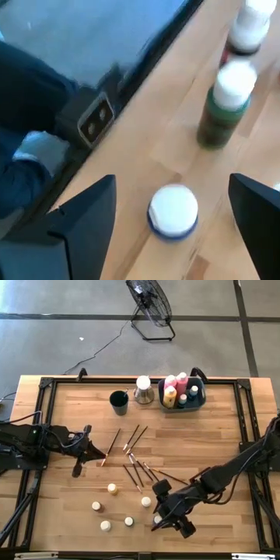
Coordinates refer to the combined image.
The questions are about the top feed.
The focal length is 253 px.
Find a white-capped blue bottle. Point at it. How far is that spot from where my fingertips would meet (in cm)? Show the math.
Where the fingertips would meet: pixel (177, 182), depth ≈ 10.9 cm
White-capped blue bottle: pixel (172, 211), depth ≈ 14.1 cm
Forward = object depth − fingertip depth = 14.1 − 10.9 = 3.2 cm
Right of the fingertips ≈ 0.0 cm
Down from the fingertips ≈ 2.2 cm
Total distance = √(forward² + right² + down²) = √(3.2² + 0.0² + 2.2²) = 3.9 cm
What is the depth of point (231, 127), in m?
0.21
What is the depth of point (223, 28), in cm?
32.9
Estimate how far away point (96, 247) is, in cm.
7.8
